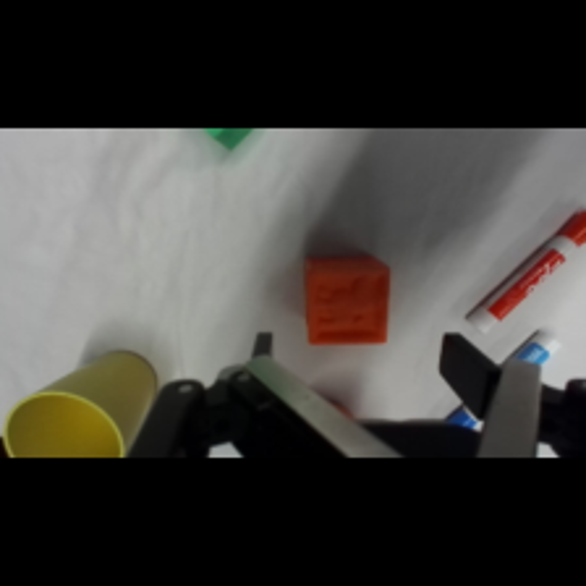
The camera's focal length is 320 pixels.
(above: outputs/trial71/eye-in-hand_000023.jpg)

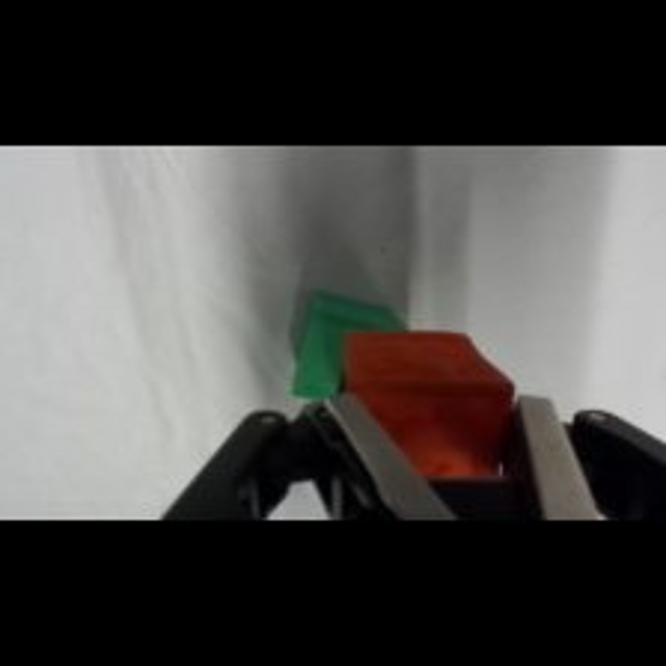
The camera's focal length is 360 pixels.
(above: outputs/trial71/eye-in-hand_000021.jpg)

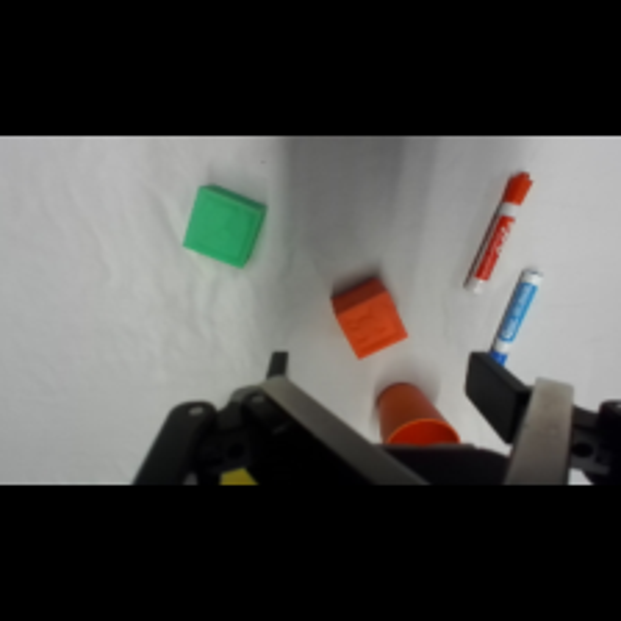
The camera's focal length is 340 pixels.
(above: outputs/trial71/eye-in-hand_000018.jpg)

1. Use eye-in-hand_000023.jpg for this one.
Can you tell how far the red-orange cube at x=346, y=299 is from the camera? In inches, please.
8.7 inches
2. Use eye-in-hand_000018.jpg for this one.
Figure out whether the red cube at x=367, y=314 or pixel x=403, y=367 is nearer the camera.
the red cube at x=367, y=314
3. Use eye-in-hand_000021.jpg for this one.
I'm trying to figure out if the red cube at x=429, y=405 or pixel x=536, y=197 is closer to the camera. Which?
the red cube at x=429, y=405
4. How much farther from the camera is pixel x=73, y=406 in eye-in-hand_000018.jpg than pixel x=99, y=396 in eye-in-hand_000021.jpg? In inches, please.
6.1 inches
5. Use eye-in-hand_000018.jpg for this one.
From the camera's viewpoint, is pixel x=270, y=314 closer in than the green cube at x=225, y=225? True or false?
false
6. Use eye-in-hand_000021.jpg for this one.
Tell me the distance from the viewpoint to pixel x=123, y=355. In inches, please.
9.9 inches
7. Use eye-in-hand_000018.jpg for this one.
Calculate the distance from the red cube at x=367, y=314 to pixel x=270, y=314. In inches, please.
4.5 inches
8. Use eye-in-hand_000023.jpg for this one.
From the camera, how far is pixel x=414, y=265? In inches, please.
10.4 inches
